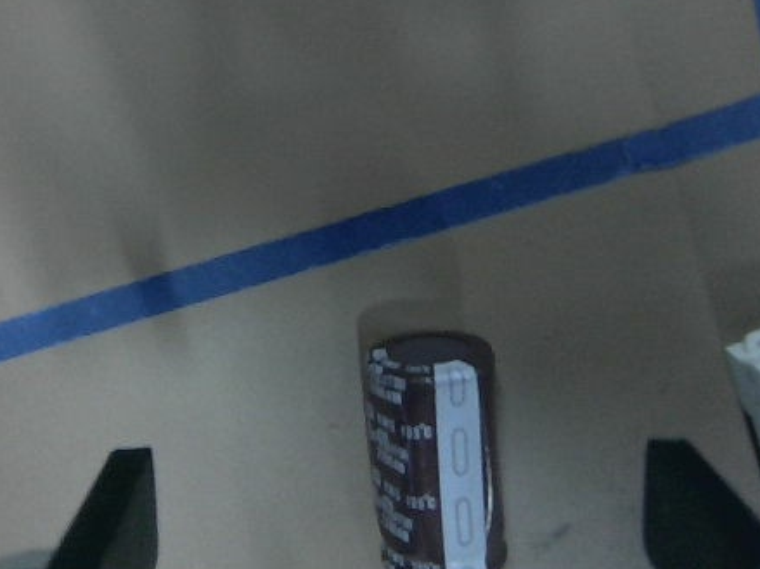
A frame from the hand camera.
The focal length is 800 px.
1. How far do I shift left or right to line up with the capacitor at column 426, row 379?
right: 10mm
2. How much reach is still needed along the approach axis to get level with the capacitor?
26mm
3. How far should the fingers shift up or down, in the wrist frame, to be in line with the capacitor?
up: 8mm
